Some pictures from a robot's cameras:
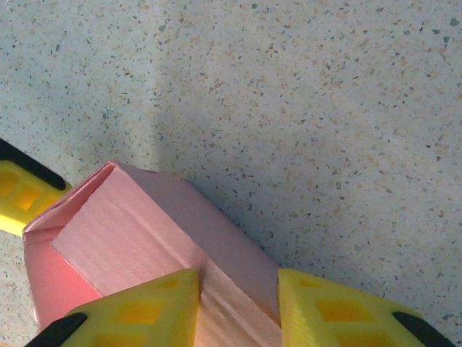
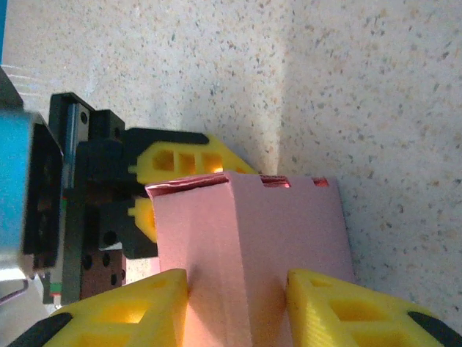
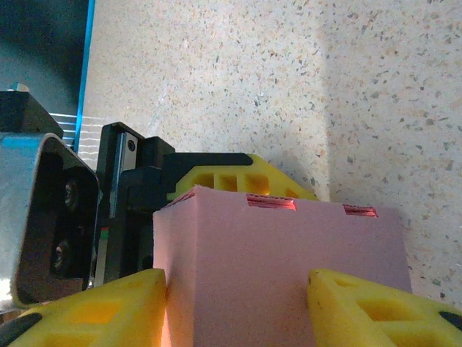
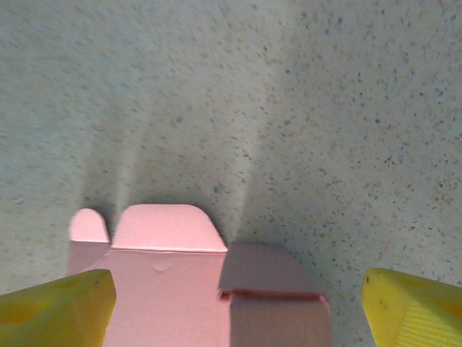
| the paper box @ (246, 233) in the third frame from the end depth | 8.6 centimeters |
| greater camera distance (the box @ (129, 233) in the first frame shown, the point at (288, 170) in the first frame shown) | The point at (288, 170) in the first frame shown |
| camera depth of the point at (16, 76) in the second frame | 45.4 centimeters |
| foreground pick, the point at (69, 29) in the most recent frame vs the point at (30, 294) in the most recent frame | The point at (30, 294) in the most recent frame |
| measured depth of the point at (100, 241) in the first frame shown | 10.8 centimeters |
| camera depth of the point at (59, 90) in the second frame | 36.8 centimeters |
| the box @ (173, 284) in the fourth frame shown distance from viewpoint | 22.4 centimeters |
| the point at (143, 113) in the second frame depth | 26.7 centimeters |
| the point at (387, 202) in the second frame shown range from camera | 14.8 centimeters |
